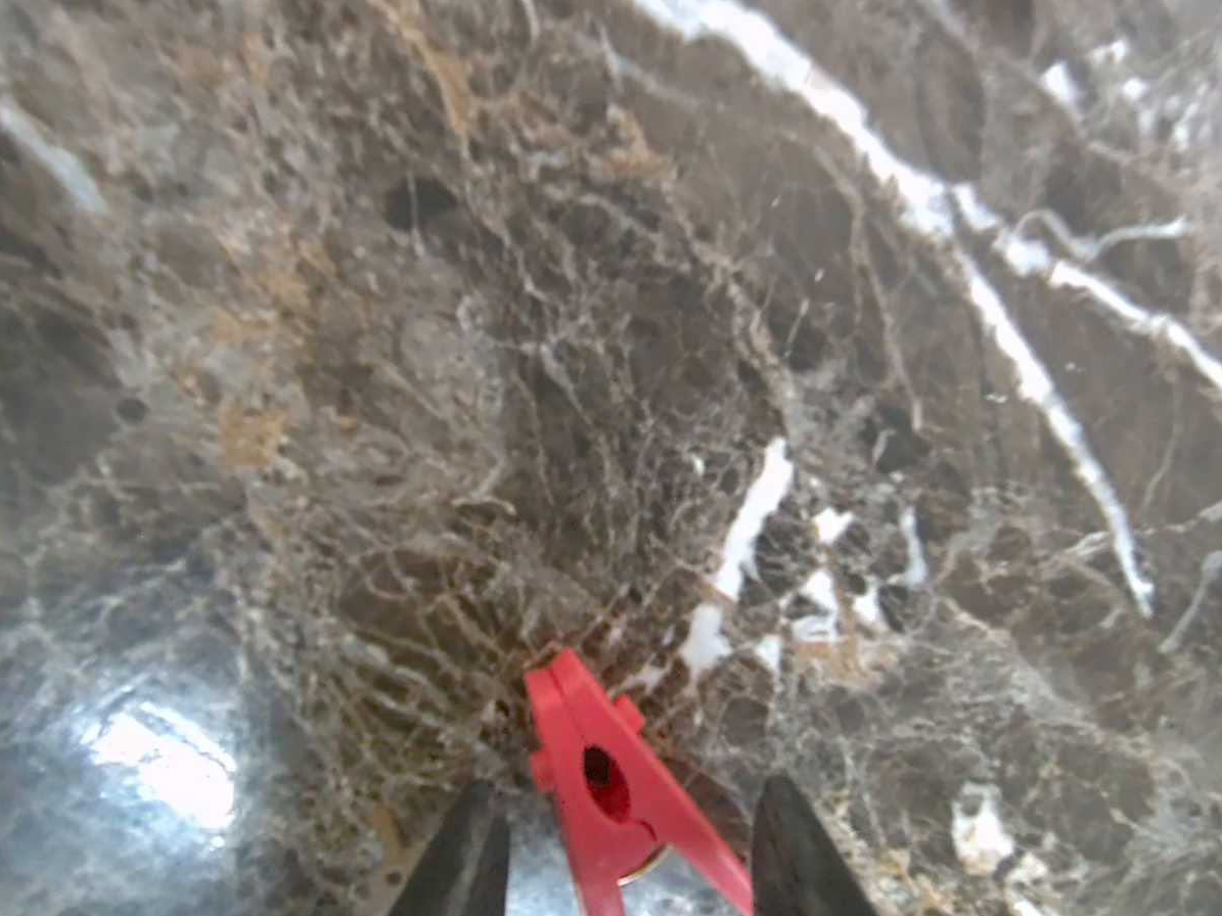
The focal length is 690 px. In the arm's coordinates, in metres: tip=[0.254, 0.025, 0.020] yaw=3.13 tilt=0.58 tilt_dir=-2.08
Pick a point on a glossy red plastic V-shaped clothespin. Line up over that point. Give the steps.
Glossy red plastic V-shaped clothespin: pixel (608, 795)
Where the gripper would land: (617, 802)
Offset right in the picture ≈ -0.001 m
Offset up in the picture ≈ -0.001 m
Picture right, in the arm's axes = (cos(yaw), sin(yaw)) = (cos(3.13), sin(3.13)) = (-1.000, 0.012)
Picture up, in the arm's axes = (-sin(yaw), cos(yaw)) = (-0.012, -1.000)
Move = offset right × picture right + offset up × picture up = -0.001 × (-1.000, 0.012) + (-0.001) × (-0.012, -1.000) = (0.001, 0.001) m
Target = tip + move = (0.254, 0.025) + (0.001, 0.001) = (0.255, 0.026) m
Distance to move = √(0.001² + 0.001²) = 0.001 m
Lined up before the move (within 0.02 m)? 0.001 < 0.02, so yes
